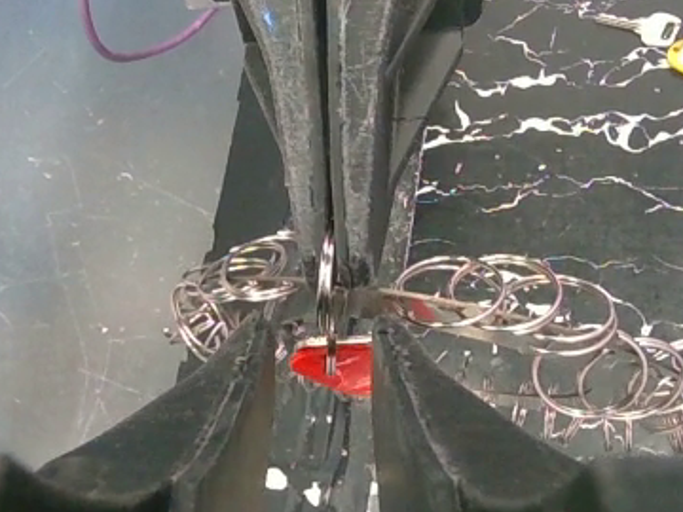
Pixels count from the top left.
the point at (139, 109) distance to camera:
24.2 in
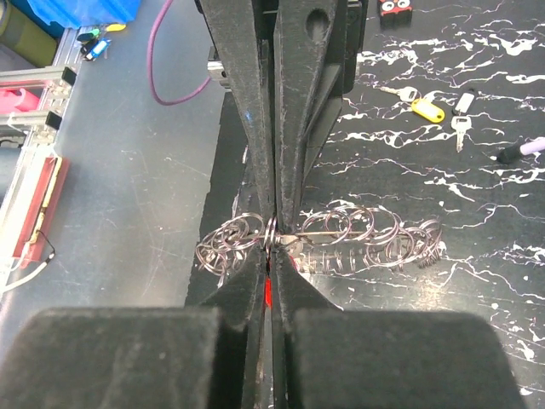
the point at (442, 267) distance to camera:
16.5 in
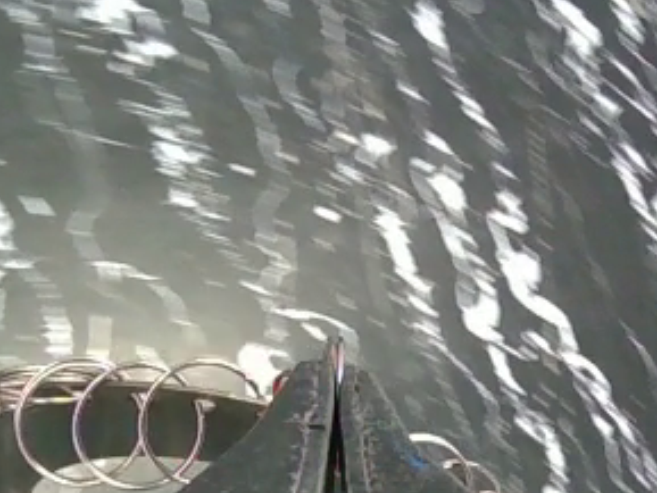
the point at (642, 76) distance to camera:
24.3 in
